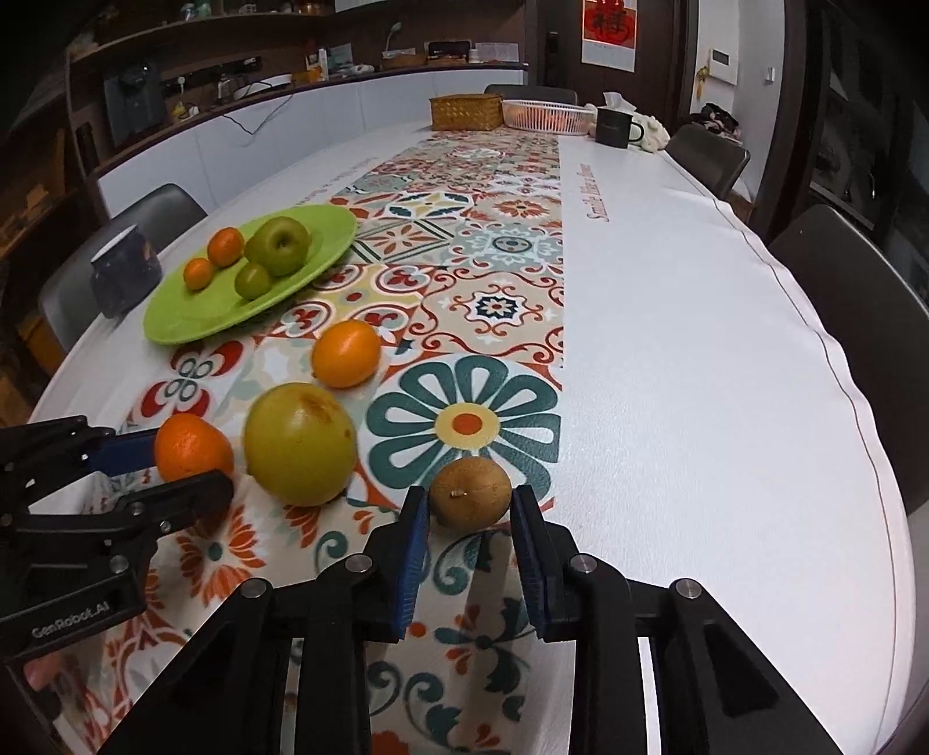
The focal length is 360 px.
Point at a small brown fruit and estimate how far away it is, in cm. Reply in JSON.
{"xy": [469, 493], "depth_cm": 10.8}
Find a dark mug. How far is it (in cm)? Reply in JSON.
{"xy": [614, 124], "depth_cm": 59.3}
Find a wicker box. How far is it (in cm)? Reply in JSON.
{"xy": [456, 111], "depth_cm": 66.5}
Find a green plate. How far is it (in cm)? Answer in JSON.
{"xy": [179, 315], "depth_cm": 22.6}
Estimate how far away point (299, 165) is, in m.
0.59
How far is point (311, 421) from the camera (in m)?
0.12
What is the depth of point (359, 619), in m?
0.06
